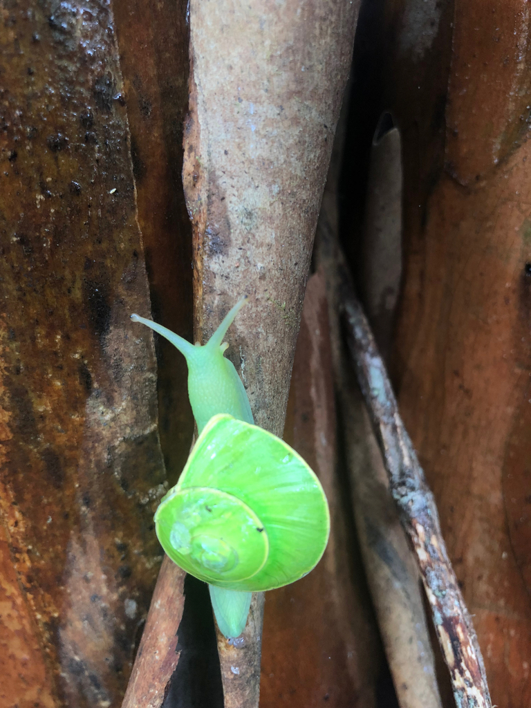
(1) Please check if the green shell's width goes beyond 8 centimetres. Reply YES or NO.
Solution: NO
